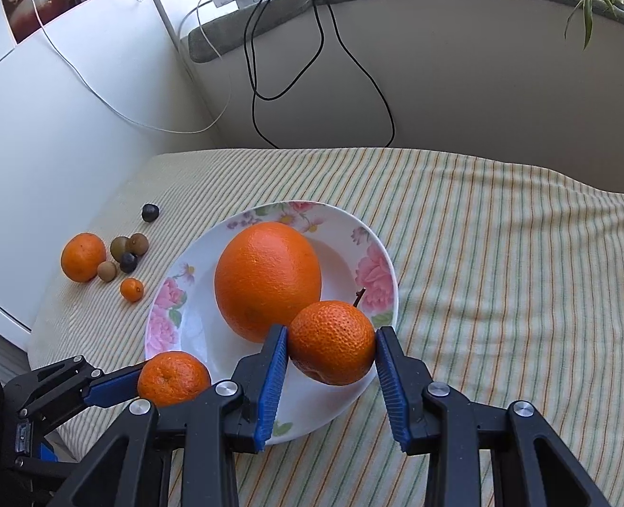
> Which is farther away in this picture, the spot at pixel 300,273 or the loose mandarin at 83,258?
the loose mandarin at 83,258
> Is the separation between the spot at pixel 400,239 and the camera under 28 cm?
yes
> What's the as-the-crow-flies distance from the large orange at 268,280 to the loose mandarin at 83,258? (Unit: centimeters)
about 31.1 cm
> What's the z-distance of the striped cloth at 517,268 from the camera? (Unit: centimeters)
about 16.6 cm
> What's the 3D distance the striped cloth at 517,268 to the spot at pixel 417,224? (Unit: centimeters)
about 8.5 cm
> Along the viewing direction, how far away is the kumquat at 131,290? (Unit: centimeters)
about 24.9 cm
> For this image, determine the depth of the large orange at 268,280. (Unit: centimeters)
about 14.6 cm
